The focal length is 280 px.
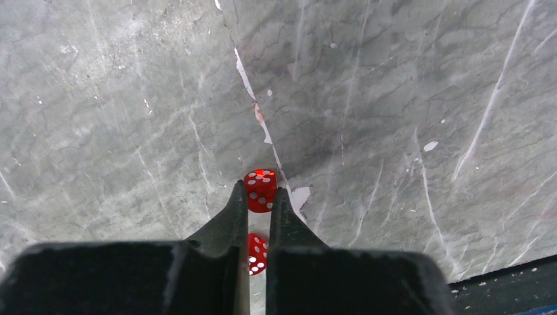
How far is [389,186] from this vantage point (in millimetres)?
172

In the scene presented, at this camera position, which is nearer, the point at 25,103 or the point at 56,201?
the point at 25,103

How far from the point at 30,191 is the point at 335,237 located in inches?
7.09

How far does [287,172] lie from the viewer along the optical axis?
16.1cm

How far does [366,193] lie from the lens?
0.173 metres

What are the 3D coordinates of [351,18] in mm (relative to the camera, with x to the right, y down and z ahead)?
(33, -62, 125)

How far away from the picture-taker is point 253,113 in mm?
142

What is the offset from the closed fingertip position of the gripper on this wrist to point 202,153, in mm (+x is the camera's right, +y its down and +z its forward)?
(-34, -21, 1)

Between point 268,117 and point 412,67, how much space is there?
7.4cm

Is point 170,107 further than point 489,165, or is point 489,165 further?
point 489,165

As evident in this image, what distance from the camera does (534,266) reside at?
0.223 metres

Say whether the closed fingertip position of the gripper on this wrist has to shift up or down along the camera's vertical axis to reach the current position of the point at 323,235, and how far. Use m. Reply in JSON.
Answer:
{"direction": "down", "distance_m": 0.033}

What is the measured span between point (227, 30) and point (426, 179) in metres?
0.140

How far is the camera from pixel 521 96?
150mm

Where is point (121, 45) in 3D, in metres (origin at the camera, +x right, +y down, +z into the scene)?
(-0.068, -0.049, 0.122)

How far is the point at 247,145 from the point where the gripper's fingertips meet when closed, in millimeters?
27

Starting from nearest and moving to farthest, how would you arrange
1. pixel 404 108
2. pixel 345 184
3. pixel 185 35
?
1. pixel 185 35
2. pixel 404 108
3. pixel 345 184

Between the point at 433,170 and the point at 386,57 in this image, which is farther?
the point at 433,170

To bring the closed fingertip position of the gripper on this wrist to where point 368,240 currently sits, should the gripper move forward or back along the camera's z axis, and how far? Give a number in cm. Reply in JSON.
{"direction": "forward", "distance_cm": 4.3}

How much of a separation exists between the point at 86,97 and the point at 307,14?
0.354ft

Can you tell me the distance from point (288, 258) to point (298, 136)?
0.120 m

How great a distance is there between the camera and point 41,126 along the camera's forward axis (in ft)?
0.445

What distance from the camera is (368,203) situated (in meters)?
0.177

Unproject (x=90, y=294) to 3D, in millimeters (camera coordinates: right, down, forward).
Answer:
(-20, 15, 30)

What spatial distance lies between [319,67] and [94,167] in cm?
12.7

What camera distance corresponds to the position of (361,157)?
16.0cm

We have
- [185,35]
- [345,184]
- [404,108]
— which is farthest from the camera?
[345,184]
